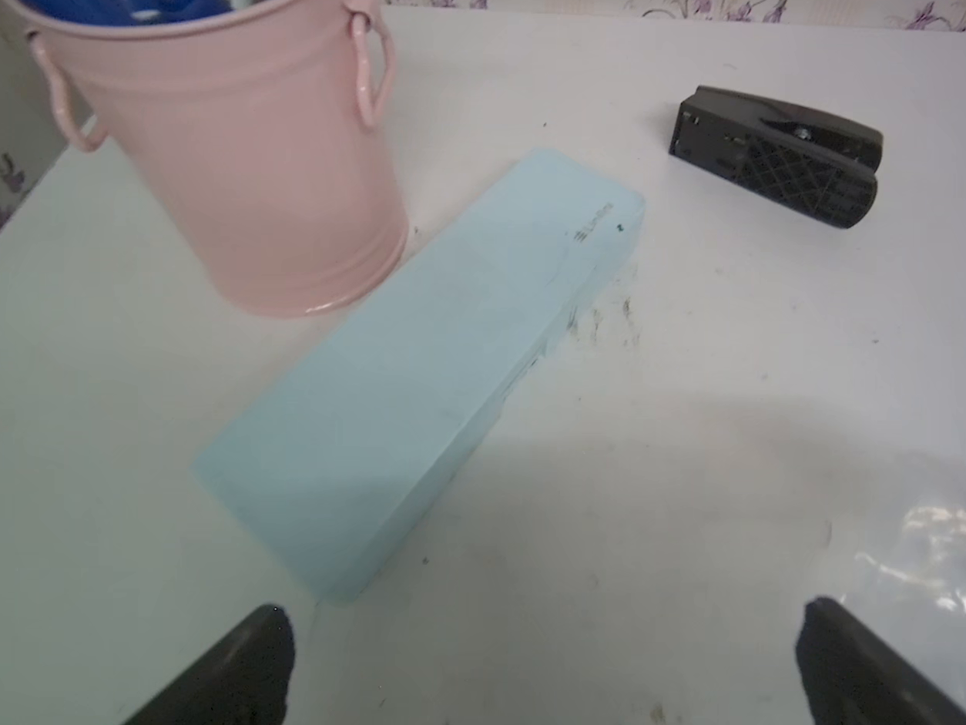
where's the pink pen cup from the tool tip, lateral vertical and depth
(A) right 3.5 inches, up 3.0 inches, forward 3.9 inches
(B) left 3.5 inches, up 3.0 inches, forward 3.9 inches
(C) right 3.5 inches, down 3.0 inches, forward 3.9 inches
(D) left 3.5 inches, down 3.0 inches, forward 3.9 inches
B
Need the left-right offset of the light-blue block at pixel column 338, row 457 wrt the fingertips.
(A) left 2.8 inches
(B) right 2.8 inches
A
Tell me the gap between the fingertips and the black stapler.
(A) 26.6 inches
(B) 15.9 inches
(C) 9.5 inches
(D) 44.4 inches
C
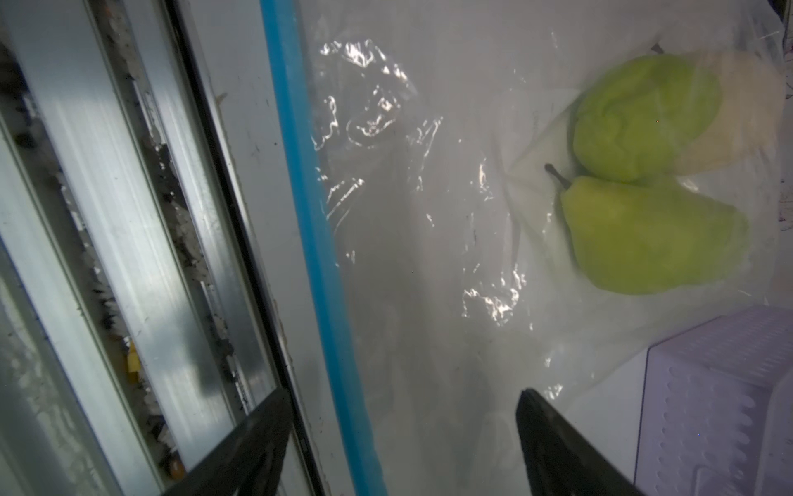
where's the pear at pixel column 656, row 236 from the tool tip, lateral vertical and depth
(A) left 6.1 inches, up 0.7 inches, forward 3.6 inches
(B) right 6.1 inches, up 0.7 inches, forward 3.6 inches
B
